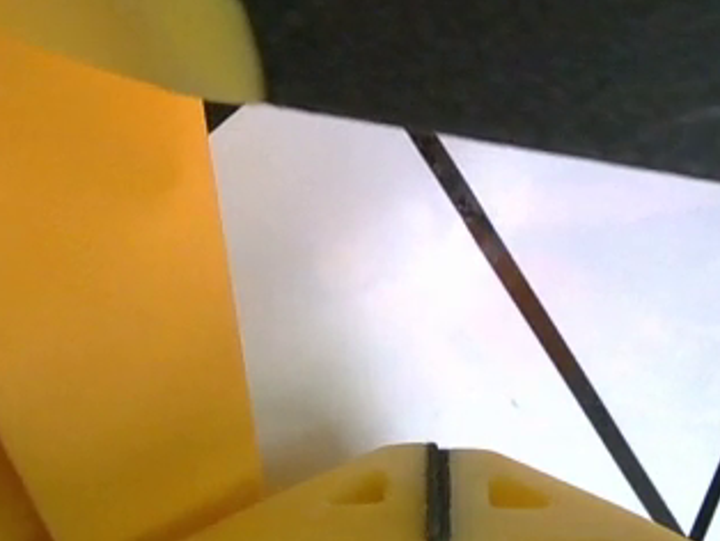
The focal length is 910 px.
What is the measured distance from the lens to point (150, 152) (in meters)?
0.079

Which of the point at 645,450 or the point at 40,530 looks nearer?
the point at 40,530

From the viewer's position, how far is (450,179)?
0.371 feet

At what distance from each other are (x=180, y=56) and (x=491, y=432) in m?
0.083

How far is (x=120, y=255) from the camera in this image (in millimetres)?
79

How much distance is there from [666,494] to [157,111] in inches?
3.96

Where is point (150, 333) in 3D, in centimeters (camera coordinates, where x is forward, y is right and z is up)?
(8.1, -1.8, -0.5)

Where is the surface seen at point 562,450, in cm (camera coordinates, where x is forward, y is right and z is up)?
(12.5, 2.8, -2.4)

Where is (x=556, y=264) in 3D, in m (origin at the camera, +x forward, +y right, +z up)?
(0.126, 0.027, 0.001)

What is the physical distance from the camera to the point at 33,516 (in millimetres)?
79

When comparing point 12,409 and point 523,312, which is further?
point 523,312

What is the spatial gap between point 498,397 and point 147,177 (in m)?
0.057

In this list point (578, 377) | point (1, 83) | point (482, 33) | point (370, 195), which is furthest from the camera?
point (578, 377)

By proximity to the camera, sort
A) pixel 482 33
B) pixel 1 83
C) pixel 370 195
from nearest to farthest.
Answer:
pixel 482 33 → pixel 1 83 → pixel 370 195

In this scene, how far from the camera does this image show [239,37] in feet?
0.140

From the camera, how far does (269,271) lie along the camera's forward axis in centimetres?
9.6

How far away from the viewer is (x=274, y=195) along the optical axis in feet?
0.317

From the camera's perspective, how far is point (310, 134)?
0.100m

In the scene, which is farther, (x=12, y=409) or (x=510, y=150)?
(x=510, y=150)

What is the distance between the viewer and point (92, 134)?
76 mm

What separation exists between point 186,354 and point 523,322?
0.053 metres

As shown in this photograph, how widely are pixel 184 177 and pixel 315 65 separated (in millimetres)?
41
